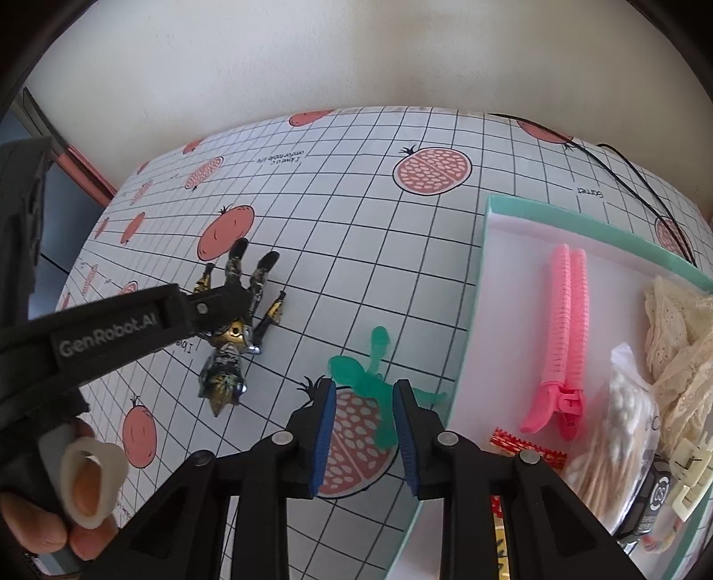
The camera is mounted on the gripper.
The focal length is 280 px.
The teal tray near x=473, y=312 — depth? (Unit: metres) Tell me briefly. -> Close to 0.140 meters.
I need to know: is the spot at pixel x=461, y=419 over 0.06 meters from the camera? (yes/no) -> Yes
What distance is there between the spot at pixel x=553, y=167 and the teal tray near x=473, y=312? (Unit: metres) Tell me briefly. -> Somewhere around 0.176 meters.
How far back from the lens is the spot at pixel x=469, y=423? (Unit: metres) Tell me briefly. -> The camera is 0.124 meters from the spot at pixel x=469, y=423.
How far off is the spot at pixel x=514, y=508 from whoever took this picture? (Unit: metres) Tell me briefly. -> Approximately 0.054 meters.
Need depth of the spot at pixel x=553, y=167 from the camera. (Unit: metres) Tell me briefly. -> That's 0.173 meters.
